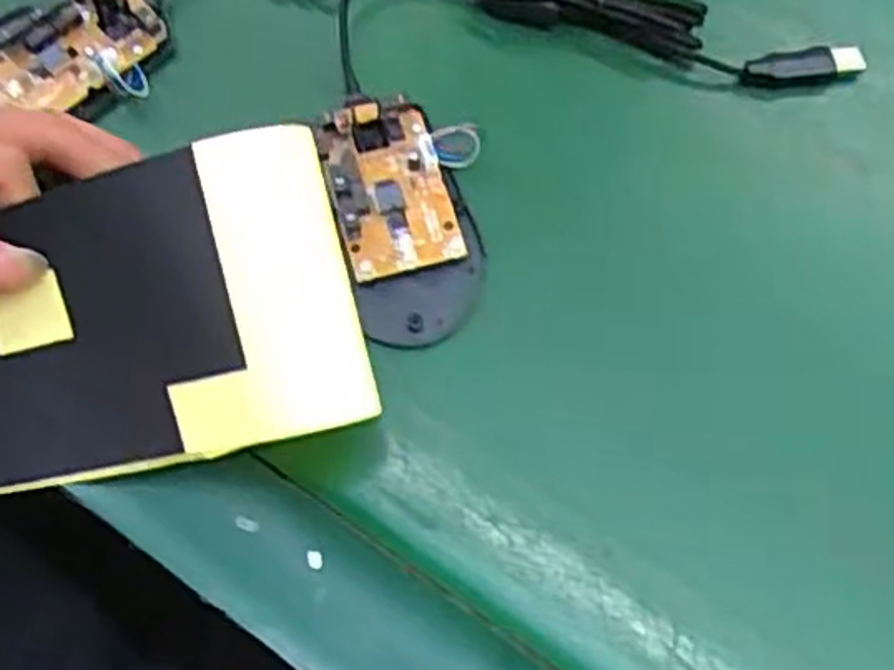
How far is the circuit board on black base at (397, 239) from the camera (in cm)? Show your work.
Opposite edges: (373, 98), (435, 346)
Physical size ≈ 10.3 cm
Size in pixels = √((435 - 373)² + (346 - 98)²) = 256 px
Focal length ≈ 1020 px
Depth = focal length · physical size / size in pixels = 1020 · 10.3 / 256 = 41.0 cm
